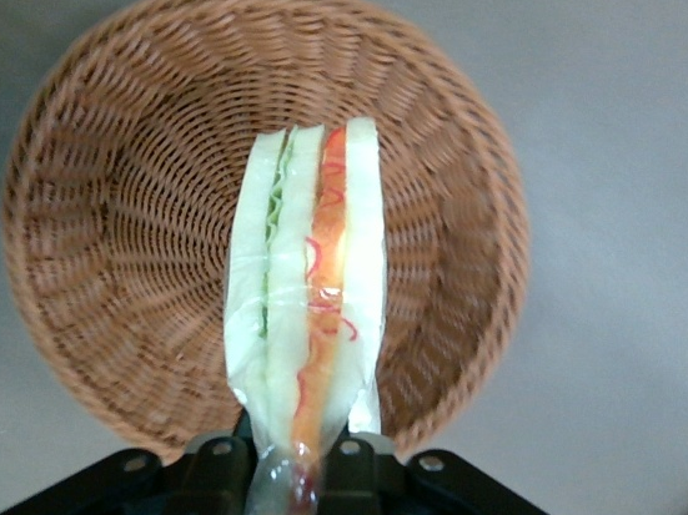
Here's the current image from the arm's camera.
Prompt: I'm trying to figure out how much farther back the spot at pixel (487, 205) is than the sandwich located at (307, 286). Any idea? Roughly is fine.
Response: 5 in

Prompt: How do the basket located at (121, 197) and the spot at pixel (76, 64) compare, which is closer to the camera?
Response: The spot at pixel (76, 64)

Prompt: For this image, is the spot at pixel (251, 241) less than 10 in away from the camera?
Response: Yes

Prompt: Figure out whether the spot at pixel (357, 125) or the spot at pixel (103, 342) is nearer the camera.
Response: The spot at pixel (357, 125)

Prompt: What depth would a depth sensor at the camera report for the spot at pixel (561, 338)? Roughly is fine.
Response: 13 in

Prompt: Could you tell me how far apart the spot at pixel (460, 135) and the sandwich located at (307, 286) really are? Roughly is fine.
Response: 6 in

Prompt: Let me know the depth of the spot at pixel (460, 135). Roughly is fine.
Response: 10 in

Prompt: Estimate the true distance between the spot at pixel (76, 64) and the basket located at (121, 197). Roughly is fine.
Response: 3 in

